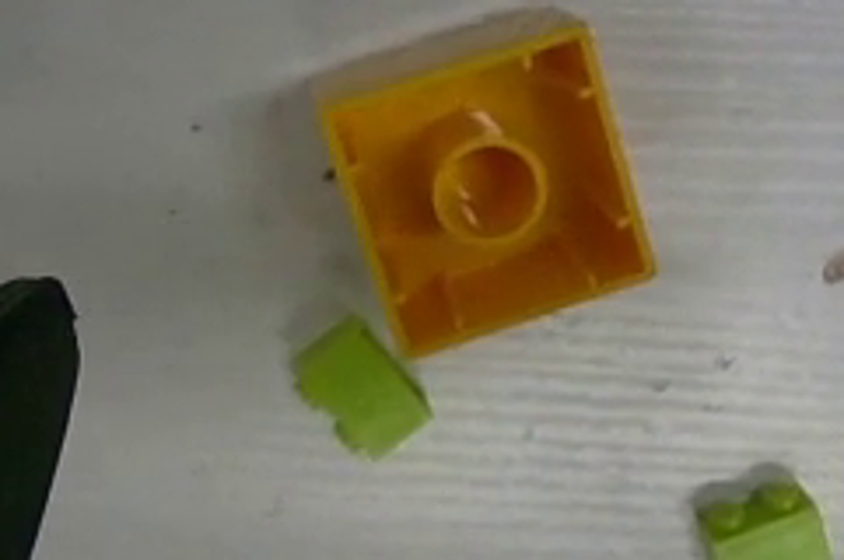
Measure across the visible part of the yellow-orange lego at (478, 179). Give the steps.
Real size: about 3.1 cm
Edges: (356, 221), (618, 133)
Apparent size = sqrt((618 - 356)^2 + (221 - 133)^2) = 276 px
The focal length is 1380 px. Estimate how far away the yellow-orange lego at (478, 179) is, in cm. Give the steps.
Distance from the camera = focal length * real size / apparent size = 1380 * 3.1 / 276 = 15.5 cm
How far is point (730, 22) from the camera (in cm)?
17.9
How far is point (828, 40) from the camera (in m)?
0.181
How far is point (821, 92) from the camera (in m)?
0.183
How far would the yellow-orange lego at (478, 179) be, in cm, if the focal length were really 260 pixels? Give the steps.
Distance from the camera = focal length * real size / apparent size = 260 * 3.1 / 276 = 2.9 cm
